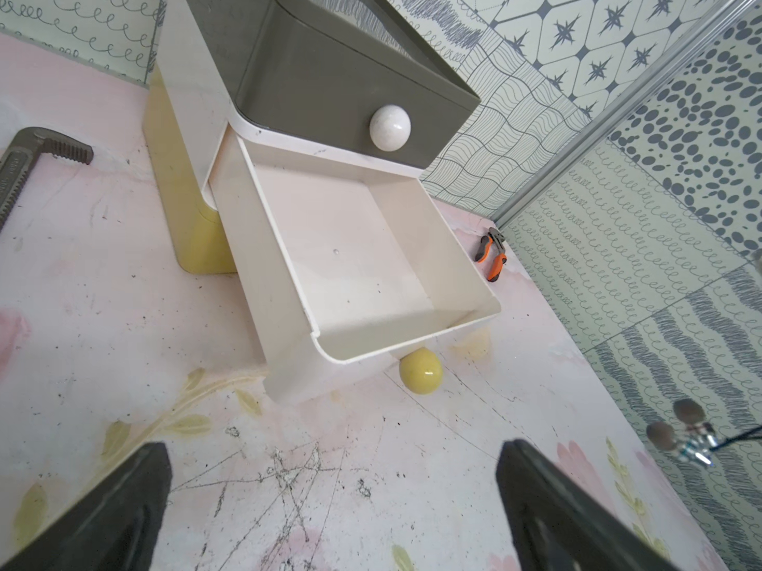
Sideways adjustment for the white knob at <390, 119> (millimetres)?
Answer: right 38 millimetres
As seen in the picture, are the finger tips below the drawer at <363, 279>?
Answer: yes
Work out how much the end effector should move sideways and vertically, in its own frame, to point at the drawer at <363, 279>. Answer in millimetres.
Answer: right 25 millimetres; down 57 millimetres
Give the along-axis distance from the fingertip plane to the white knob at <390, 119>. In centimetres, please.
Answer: 19.0 centimetres
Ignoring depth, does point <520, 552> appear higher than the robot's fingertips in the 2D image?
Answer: no
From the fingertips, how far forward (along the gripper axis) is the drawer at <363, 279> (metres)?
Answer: 0.198 metres
